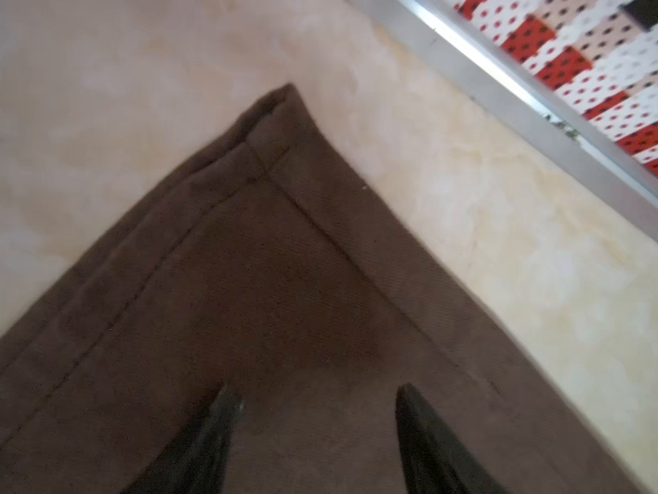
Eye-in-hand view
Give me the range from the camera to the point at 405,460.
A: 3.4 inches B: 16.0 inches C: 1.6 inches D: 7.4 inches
A
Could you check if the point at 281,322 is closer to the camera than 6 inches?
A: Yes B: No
A
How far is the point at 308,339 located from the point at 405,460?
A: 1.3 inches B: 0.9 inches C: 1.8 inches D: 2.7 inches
C
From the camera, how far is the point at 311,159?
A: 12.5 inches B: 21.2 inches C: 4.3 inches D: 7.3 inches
C
